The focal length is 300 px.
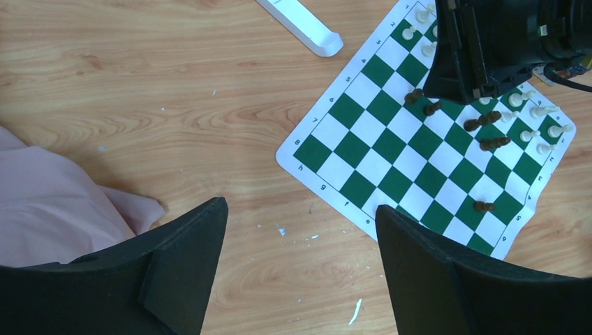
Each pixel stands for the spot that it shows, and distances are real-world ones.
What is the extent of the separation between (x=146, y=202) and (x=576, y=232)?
591 millimetres

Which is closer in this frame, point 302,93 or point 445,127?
point 302,93

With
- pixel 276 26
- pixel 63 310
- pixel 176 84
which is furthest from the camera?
pixel 276 26

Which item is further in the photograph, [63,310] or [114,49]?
[114,49]

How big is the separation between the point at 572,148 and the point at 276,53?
1.524ft

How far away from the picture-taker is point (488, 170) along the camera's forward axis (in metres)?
0.424

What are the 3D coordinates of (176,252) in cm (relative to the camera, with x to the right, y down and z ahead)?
(-3.8, 2.5, 9.2)

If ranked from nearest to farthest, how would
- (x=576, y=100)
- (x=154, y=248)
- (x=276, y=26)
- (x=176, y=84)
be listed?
1. (x=154, y=248)
2. (x=176, y=84)
3. (x=276, y=26)
4. (x=576, y=100)

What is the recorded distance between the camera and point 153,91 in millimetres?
364

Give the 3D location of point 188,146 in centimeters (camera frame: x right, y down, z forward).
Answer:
(-13.7, -2.9, 36.4)

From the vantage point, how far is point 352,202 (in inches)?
15.29

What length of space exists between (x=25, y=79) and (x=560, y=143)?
28.32 inches

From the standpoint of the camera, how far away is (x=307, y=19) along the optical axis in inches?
15.10

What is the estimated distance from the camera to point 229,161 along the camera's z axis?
370 mm

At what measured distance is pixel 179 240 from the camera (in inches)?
3.70

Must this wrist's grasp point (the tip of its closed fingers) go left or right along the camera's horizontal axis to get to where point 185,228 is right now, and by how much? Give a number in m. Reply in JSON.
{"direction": "left", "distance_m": 0.038}

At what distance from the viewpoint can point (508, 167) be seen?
0.430 meters

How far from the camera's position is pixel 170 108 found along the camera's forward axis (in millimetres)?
366

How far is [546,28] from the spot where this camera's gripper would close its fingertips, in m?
0.211

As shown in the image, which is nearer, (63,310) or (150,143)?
(63,310)

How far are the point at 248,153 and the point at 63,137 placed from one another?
21.0 centimetres

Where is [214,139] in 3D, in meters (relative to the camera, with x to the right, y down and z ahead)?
(-0.106, -0.039, 0.370)

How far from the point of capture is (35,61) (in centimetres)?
34.6

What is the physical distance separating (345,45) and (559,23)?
25.4 cm

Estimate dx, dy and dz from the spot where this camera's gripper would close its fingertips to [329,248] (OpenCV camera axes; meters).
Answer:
(0.036, 0.080, 0.229)

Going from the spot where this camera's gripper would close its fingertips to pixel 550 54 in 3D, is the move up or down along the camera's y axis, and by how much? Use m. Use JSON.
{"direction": "up", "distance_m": 0.102}

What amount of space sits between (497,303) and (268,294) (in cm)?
33.7
